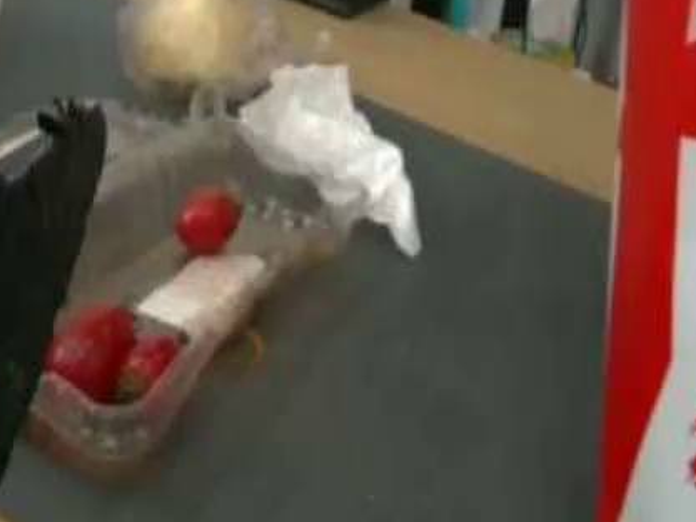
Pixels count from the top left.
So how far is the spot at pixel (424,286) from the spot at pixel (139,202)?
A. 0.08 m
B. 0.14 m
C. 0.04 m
B
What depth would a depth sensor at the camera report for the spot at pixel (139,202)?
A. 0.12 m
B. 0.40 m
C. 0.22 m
B
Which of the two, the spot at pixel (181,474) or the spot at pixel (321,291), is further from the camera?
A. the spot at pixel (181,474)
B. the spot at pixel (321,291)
B
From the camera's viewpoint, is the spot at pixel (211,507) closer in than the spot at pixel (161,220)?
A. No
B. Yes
B
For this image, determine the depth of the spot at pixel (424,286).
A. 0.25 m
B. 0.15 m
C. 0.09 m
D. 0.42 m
D
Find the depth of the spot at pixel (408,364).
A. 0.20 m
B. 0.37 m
B
